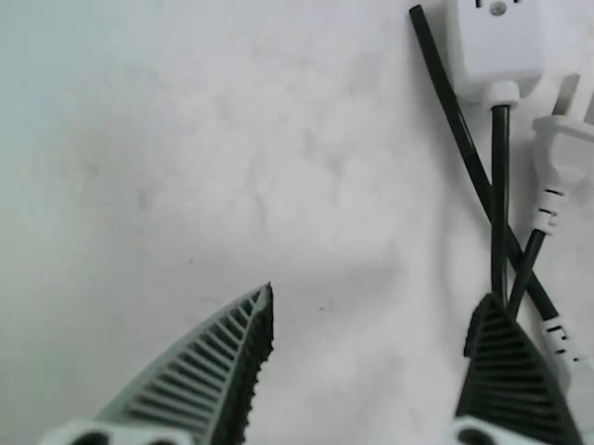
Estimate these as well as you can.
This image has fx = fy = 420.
**Question:** quick q: the loose white two-prong plug at pixel <561, 153> under 300 mm from the cam?
a: Yes
b: No
**Answer:** a

**Question:** How far is the spot at <420, 96> from where the picture was taken?
a: 658 mm
b: 69 mm
c: 310 mm
d: 146 mm
**Answer:** d

**Question:** How far does the camera sit from the spot at <299, 44>?
a: 155 mm
b: 249 mm
**Answer:** a

**Question:** Tell me the distance from the viewpoint to the white outlet socket at pixel <497, 42>.
a: 126 mm
b: 254 mm
**Answer:** a

**Question:** Range to the spot at <558, 210>?
a: 204 mm
b: 132 mm
**Answer:** b

